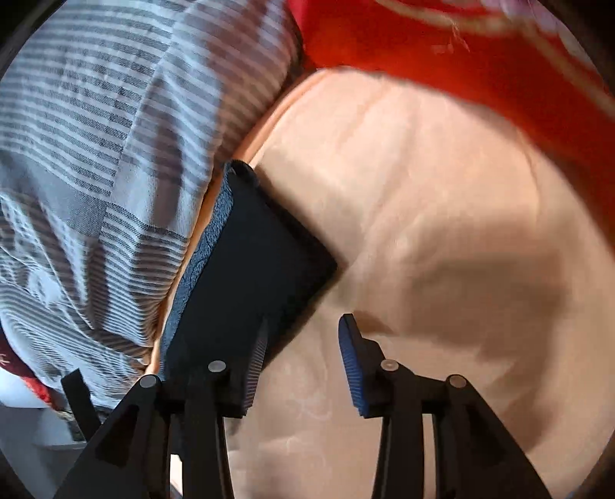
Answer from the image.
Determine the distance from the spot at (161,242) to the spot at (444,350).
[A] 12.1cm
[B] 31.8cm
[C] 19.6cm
B
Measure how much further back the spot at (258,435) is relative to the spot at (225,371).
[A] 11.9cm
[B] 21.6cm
A
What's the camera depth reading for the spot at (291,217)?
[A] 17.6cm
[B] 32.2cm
A
